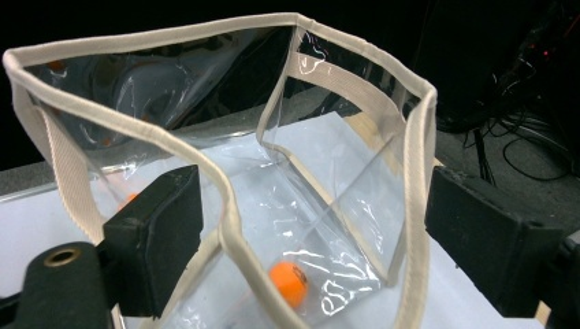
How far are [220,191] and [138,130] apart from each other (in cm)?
6.3

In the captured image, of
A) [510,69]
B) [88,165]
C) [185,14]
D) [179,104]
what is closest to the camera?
[88,165]

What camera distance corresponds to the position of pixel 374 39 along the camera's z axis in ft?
4.08

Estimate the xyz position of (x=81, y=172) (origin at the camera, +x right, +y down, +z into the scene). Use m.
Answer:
(-0.137, 0.005, 0.194)

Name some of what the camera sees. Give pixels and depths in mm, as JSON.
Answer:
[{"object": "bag", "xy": [354, 170], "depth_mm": 401}, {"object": "ball", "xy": [287, 283], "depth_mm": 257}]

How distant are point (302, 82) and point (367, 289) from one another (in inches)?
8.90

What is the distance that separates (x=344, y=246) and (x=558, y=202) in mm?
1368

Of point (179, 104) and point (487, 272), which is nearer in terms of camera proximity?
point (487, 272)

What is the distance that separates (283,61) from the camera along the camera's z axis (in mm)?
310

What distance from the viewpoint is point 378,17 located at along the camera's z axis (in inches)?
46.25

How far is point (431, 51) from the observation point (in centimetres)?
130.9

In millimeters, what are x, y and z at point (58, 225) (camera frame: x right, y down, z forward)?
(-254, 68, 324)

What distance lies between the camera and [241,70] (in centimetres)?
28.9

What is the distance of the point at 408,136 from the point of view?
15.5 cm

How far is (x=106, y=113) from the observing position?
0.16 metres

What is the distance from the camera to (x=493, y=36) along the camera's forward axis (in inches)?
47.46

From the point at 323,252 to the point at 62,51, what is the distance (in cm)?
27.6

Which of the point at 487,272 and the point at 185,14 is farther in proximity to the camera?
the point at 185,14
